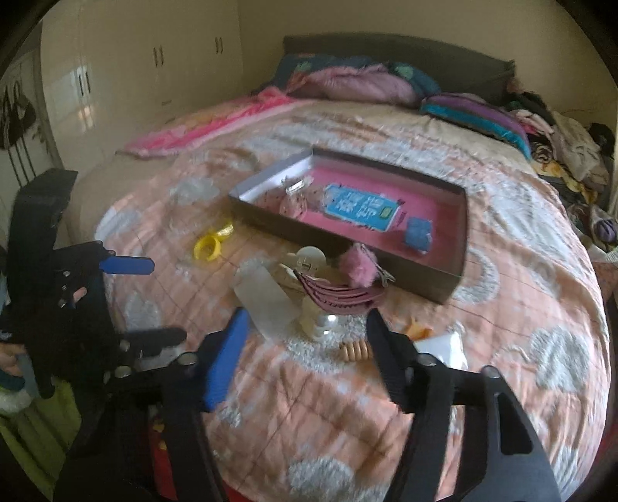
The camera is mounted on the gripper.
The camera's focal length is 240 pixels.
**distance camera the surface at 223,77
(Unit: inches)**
81.8 inches

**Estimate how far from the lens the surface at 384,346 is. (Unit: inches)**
3.5 inches

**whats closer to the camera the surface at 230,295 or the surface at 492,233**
The surface at 230,295

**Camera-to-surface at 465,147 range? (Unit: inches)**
23.8 inches

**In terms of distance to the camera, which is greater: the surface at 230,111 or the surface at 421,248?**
The surface at 230,111

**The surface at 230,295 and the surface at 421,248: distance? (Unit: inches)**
8.6 inches

